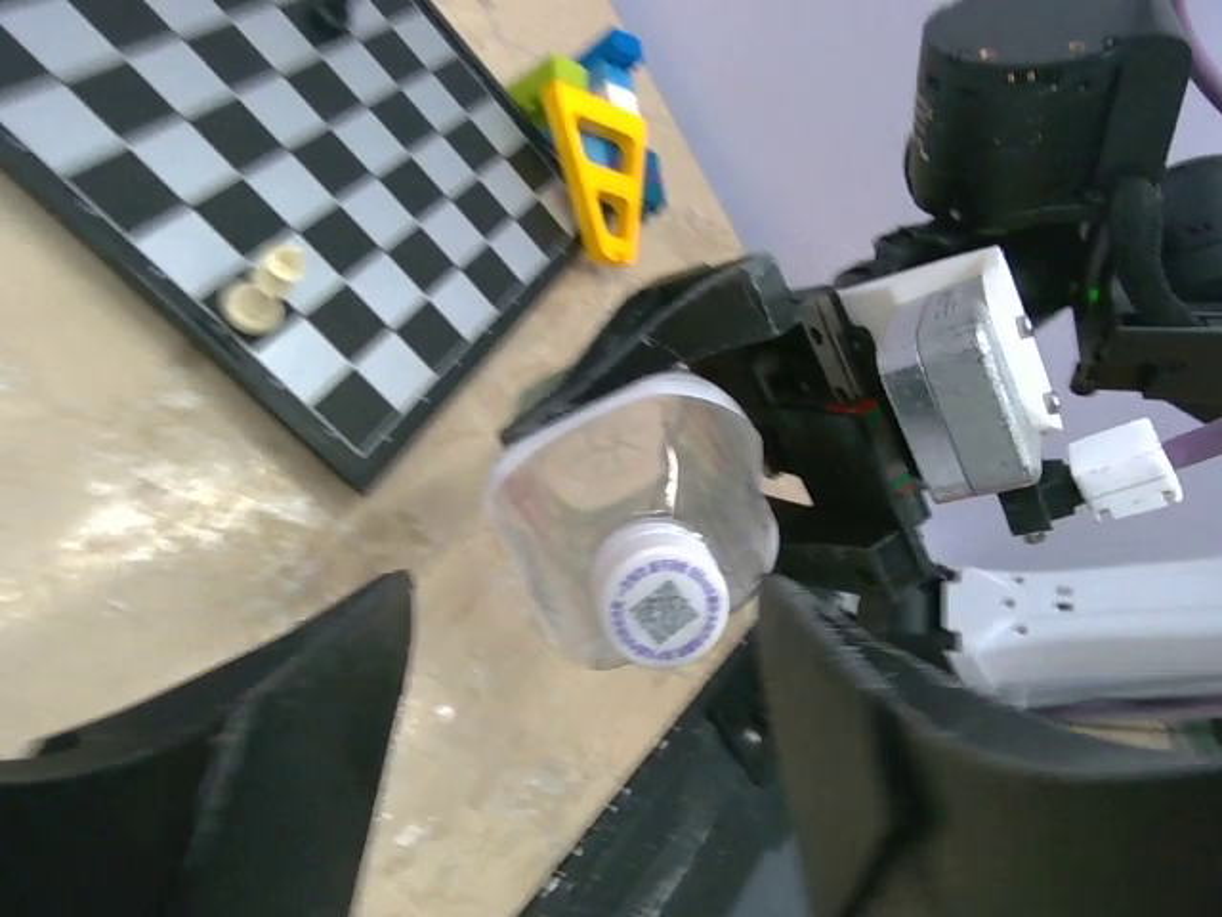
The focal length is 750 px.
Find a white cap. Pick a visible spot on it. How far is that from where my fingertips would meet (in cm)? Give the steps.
Where the fingertips would meet: pixel (581, 587), depth ≈ 14.8 cm
White cap: pixel (659, 587), depth ≈ 16.1 cm
Forward = object depth − fingertip depth = 16.1 − 14.8 = 1.3 cm
Right of the fingertips ≈ 1.6 cm
Down from the fingertips ≈ 0.2 cm
Total distance = √(forward² + right² + down²) = √(1.3² + 1.6² + 0.2²) = 2.1 cm
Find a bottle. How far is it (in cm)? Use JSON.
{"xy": [608, 577], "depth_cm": 16.2}
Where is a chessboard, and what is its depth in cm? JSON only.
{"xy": [197, 134], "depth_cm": 37.5}
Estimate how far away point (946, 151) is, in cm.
22.7
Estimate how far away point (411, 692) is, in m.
0.38
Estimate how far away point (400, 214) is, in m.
0.45
